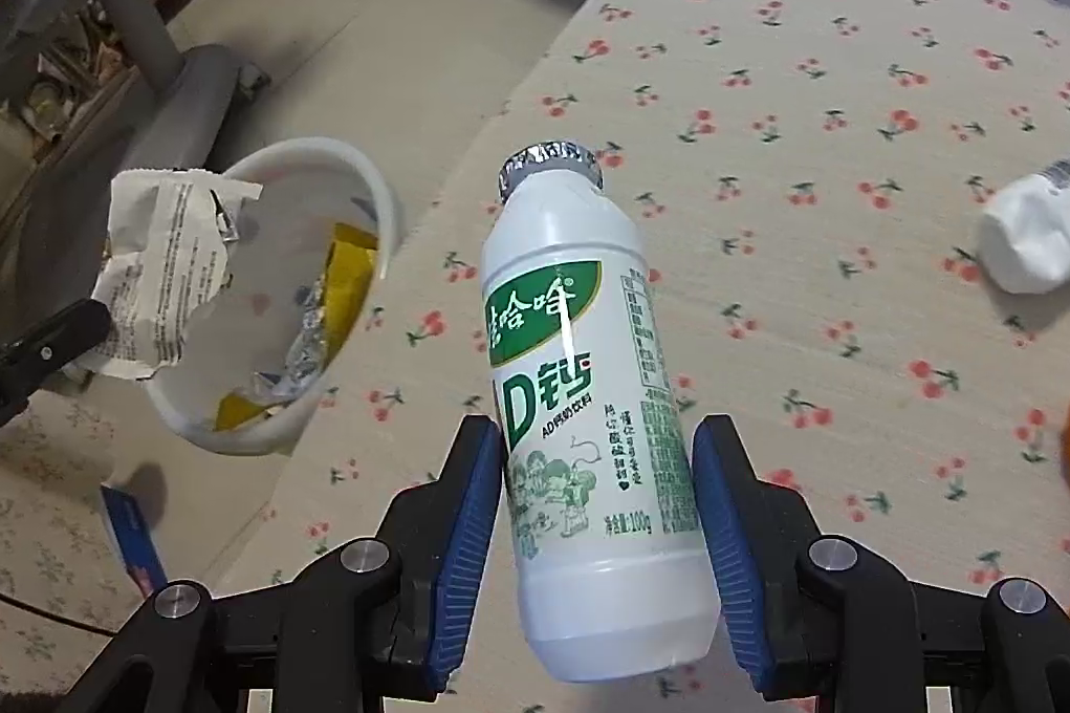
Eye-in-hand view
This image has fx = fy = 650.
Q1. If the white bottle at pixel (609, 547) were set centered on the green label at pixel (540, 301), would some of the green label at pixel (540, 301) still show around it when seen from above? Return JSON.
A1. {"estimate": "no"}

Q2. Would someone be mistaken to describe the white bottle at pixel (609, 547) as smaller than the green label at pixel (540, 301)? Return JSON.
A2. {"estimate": "yes"}

